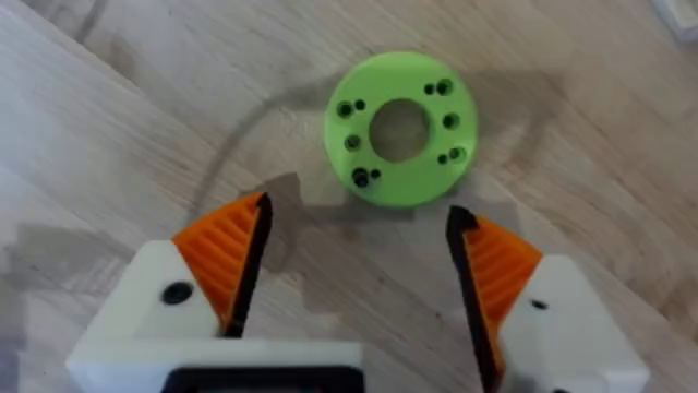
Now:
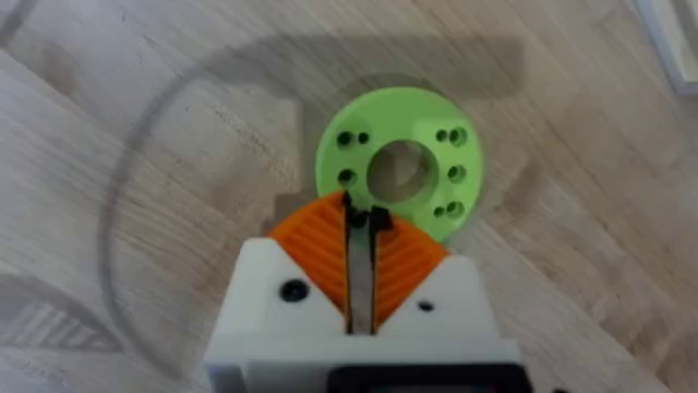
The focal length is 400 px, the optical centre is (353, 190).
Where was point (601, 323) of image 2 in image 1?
[627, 283]
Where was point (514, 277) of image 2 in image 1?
[528, 233]
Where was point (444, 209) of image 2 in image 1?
[447, 155]
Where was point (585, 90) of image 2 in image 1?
[583, 46]
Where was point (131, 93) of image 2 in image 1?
[178, 74]
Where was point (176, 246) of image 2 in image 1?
[215, 204]
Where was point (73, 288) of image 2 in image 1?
[134, 243]
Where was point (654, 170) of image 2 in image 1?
[667, 122]
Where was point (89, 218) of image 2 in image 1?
[146, 181]
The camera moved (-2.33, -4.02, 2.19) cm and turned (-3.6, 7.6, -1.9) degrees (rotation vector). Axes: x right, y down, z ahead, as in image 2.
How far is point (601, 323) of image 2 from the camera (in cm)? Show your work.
Same point in image 1: (627, 283)
Lens distortion: small
Corrected for the turn = (627, 283) rotated by (3.6, -7.6, 1.9) degrees = (550, 258)
Parallax in y = 258 - 323 = -65 px
Pixels from centre = 258 - 190 = 68 px
Depth = (focal length * move down - pixels from centre * move ahead) / parallax = (400 * (-4.02) - 68 * 2.19) / (-65) = (-1608 - 148.92) / (-65) = -1756.92 / (-65) = 27.0 cm
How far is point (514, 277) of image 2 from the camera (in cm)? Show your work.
Same point in image 1: (528, 233)
Lens distortion: small
Corrected for the turn = (528, 233) rotated by (3.6, -7.6, 1.9) degrees = (466, 211)
Parallax in y = 211 - 277 = -66 px
Pixels from centre = 211 - 190 = 21 px
Depth = (focal length * move down - pixels from centre * move ahead) / parallax = (400 * (-4.02) - 21 * 2.19) / (-66) = (-1608 - 45.99) / (-66) = -1653.99 / (-66) = 25.1 cm
